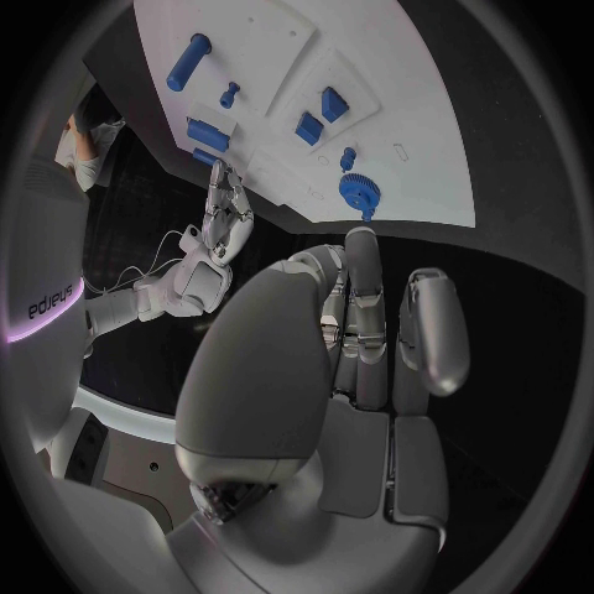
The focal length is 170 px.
What is the distance between the camera and point <300, 157>?
A) 20.6 cm
B) 10.1 cm
C) 5.0 cm
A) 20.6 cm
What is the Euclidean distance between point <300, 157> and point <309, 163>? Give it in cm.
1.6 cm
I want the one farther from the camera, point <322, 180> or point <365, 191>.
A) point <322, 180>
B) point <365, 191>
A) point <322, 180>
Tell me how far into the scene point <309, 163> sits, measured from the camera.
A) 3.6 cm
B) 6.5 cm
C) 11.8 cm
D) 21.2 cm
D) 21.2 cm
Quick check: how far is point <322, 180> from point <441, 227>?
A) 9.8 cm
B) 19.3 cm
B) 19.3 cm
Let me know the depth of point <441, 227>.
A) 37.5 cm
B) 76.1 cm
C) 18.5 cm
D) 9.1 cm
C) 18.5 cm
Need depth of point <298, 161> from the camera.
A) 46.5 cm
B) 21.5 cm
C) 4.6 cm
D) 9.9 cm
B) 21.5 cm
How far into the scene is point <313, 177>, counting from the camera?
A) 6.2 cm
B) 12.2 cm
C) 24.1 cm
D) 47.4 cm
C) 24.1 cm
